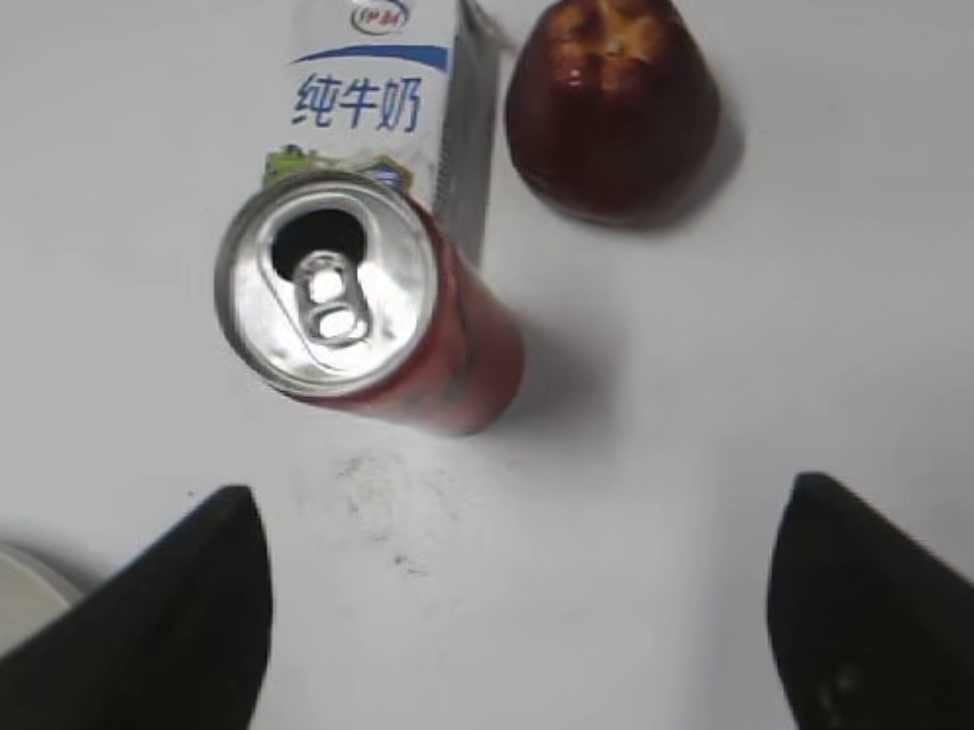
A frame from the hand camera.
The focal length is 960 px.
Q: Suppose I rotate this shot 90° clockwise to make it portrait. Will the cola sit higher or lower in the frame than the dark red fruit near 611,99?
a) higher
b) lower
A: a)
Q: Cropping in from just one edge, from which edge, bottom or top, would the dark red fruit near 611,99 survive longer than the cola?
a) bottom
b) top
A: a)
Q: After rotating the image 360 degrees, does the cola appear to the left of the dark red fruit near 611,99?
a) no
b) yes
A: b)
Q: If the photo is revealed on screen with a downward wipe, which of the dark red fruit near 611,99 or the cola shows up first?
a) the dark red fruit
b) the cola
A: a)
